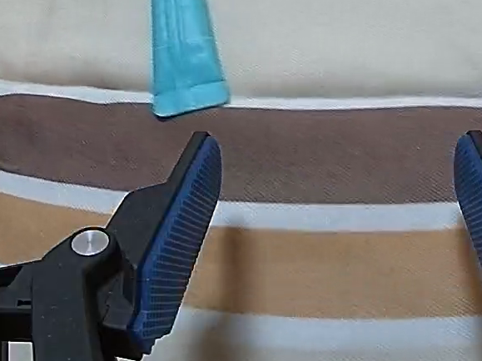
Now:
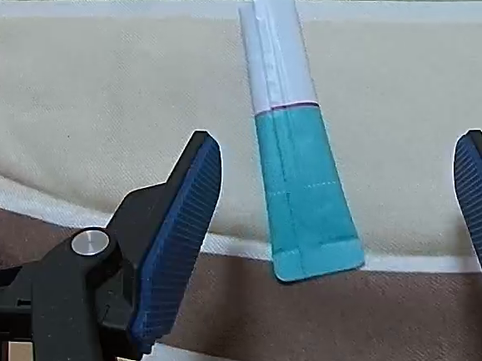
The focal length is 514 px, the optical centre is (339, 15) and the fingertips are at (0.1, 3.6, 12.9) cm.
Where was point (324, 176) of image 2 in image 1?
[200, 33]
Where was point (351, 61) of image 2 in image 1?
out of view
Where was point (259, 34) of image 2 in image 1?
out of view
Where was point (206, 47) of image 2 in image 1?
out of view
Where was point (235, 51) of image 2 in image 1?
out of view
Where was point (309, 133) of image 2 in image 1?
[191, 2]
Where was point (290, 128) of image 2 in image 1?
out of view
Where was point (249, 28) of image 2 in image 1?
out of view
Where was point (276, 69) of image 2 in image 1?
out of view
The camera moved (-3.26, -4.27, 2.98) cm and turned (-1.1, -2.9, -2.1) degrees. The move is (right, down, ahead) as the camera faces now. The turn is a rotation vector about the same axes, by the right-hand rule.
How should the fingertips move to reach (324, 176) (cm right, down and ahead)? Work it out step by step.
In image 1: (200, 33)
Lens distortion: small
Corrected for the turn = (200, 33) rotated by (1.1, 2.9, 2.1) degrees = (227, 18)
Disparity in y = 18 - 176 = -158 px
Pixels from centre = 18 - 15 = 3 px
Depth = (focal length * move down - pixels from centre * move ahead) / disparity = (514 * (-4.27) - 3 * 2.98) / (-158) = (-2194.78 - 8.94) / (-158) = -2203.72 / (-158) = 13.9 cm
Right of the camera = (x - centre x) * depth / focal length = (324 - 339) * 13.9 / 514 = -0.4 cm
Down from the camera = (y - centre y) * depth / focal length = (176 - 15) * 13.9 / 514 = 4.4 cm
Offset = (right, down, depth) - fingertips = (-0.4, 4.4, 13.9) - (0.1, 3.6, 12.9) = (-0.5, 0.8, 1.0) cm
If I closed now, would that point be between the fingertips? maybe
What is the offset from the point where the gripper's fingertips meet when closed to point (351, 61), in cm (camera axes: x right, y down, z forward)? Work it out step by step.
In image 1: out of view, so can't triangulate
Depth ≈ 16.4 cm
Right of the camera = (x - centre x) * depth / focal length = (351 - 339) * 16.4 / 514 = 0.4 cm
Down from the camera = (y - centre y) * depth / focal length = (61 - 15) * 16.4 / 514 = 1.5 cm
Offset = (right, down, depth) - fingertips = (0.4, 1.5, 16.4) - (0.1, 3.6, 12.9) = (0.3, -2.1, 3.5) cm
If I closed now, would that point be between the fingertips? no
